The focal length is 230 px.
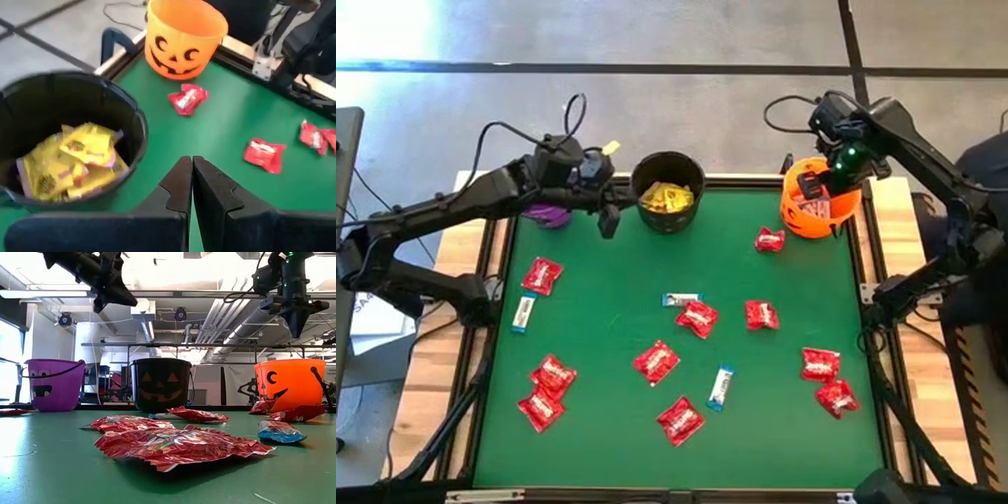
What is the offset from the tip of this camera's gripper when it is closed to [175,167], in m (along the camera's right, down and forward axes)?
(-0.009, -0.003, -0.018)

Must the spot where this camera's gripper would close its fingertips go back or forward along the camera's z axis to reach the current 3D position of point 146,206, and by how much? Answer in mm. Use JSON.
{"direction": "back", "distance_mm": 49}

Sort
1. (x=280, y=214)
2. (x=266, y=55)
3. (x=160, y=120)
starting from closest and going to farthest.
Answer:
1. (x=280, y=214)
2. (x=160, y=120)
3. (x=266, y=55)

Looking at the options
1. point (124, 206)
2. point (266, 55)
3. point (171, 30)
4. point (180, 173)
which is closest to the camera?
point (180, 173)

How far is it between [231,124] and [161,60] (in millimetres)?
206

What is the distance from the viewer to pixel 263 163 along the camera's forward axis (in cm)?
44.5

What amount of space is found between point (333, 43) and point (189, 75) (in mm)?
313

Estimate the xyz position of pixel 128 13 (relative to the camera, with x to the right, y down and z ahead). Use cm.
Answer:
(-42.2, -118.7, 238.8)

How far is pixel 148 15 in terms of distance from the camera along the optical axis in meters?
0.442

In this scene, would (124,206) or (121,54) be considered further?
(121,54)

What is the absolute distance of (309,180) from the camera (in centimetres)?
45.6

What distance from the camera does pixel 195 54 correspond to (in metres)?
0.463

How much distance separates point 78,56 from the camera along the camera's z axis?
178.3 centimetres

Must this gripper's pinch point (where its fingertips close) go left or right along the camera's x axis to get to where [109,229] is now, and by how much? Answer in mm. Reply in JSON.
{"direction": "left", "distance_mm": 22}

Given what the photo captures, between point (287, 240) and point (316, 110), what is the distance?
68.1 centimetres

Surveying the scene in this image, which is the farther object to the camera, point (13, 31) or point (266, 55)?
point (13, 31)

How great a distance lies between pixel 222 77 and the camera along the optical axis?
59.8 cm

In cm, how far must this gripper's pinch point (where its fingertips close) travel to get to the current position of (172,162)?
30.2

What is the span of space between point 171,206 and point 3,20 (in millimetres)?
2369

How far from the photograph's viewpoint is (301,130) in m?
0.531

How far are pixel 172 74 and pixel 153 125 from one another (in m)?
0.137

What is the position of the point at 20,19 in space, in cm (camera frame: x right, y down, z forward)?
(-122.3, -88.6, 189.6)

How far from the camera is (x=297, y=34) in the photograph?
1.694ft

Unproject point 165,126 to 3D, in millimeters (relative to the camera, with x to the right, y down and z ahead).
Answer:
(-5, 2, 452)

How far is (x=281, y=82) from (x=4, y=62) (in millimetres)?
1758

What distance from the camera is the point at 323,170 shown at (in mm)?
482

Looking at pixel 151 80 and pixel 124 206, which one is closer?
pixel 124 206
